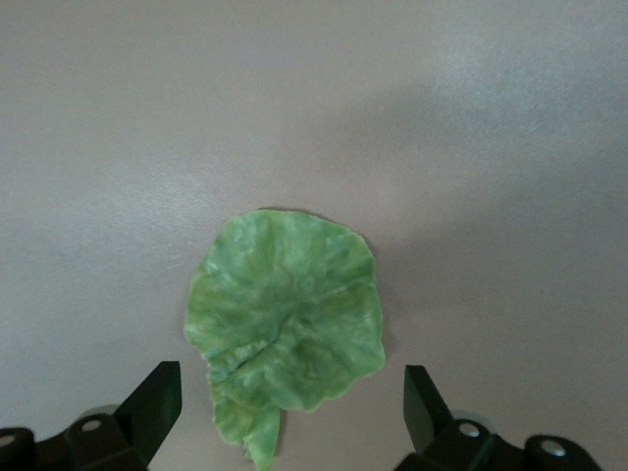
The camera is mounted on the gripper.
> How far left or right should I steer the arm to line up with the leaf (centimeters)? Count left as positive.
0.7
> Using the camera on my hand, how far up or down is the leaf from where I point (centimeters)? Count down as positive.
-1.8
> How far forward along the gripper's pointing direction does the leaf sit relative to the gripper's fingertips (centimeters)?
4.5
